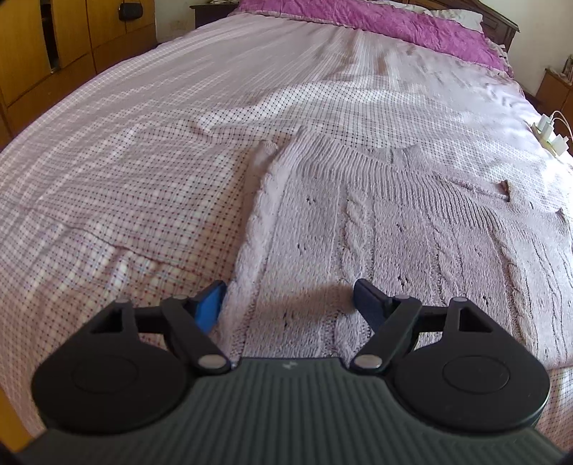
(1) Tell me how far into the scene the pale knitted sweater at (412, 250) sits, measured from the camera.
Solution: About 20.0 cm.
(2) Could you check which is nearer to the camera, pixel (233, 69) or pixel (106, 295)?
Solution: Pixel (106, 295) is nearer.
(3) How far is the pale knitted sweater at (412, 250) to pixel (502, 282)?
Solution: About 9.8 cm.
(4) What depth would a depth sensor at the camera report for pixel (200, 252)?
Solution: Pixel (200, 252) sits about 18.7 cm away.
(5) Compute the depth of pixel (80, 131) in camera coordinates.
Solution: Depth: 28.5 cm.
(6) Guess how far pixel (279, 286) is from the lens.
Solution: Maybe 16.3 cm.
